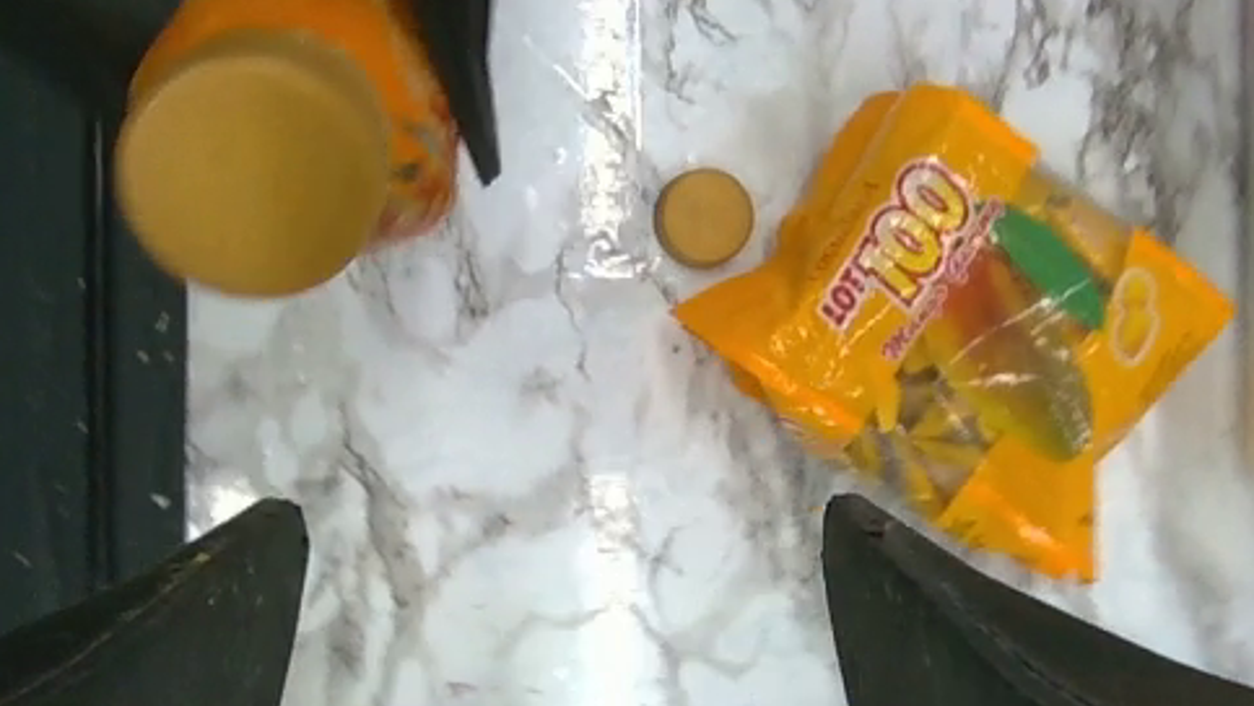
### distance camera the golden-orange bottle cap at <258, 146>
I'd estimate 6.0 inches.

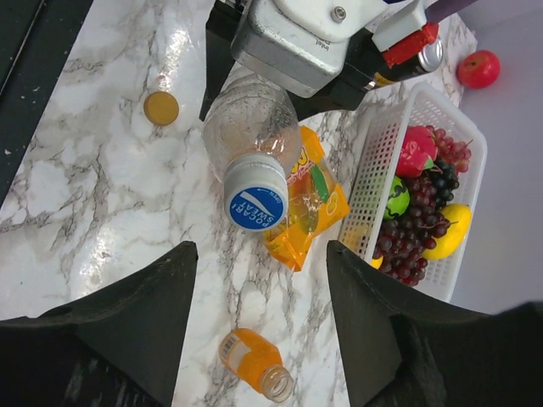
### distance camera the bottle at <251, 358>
I'd estimate 16.9 inches.

